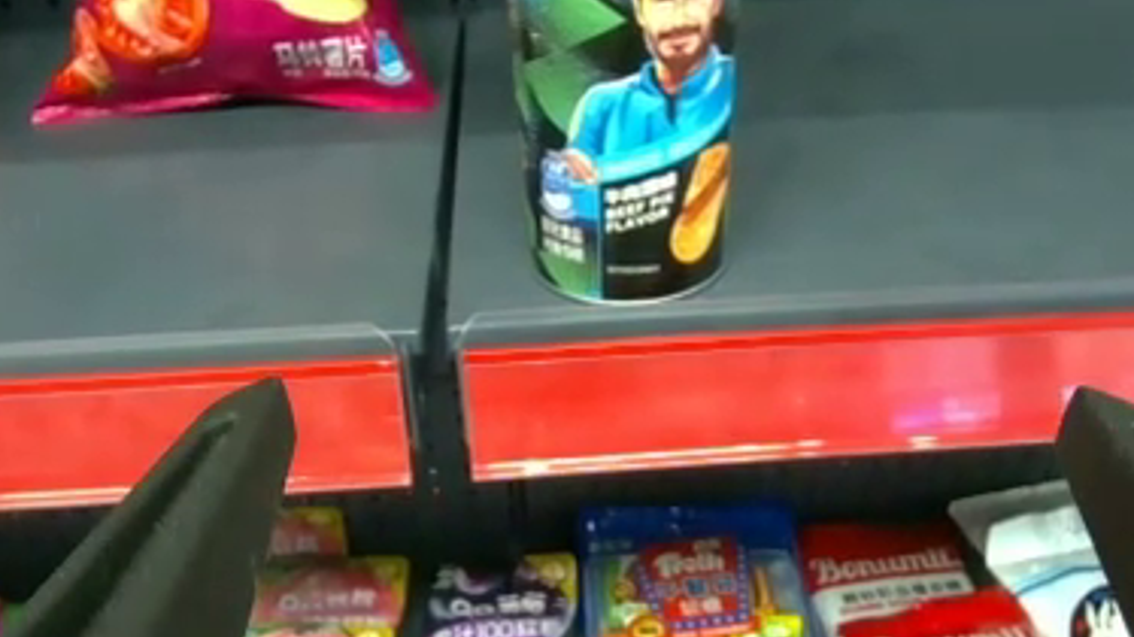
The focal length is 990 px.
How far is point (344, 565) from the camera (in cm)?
74.0
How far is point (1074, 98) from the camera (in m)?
0.419
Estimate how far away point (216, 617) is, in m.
0.099
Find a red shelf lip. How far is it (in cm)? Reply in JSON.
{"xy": [613, 404], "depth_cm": 29.9}
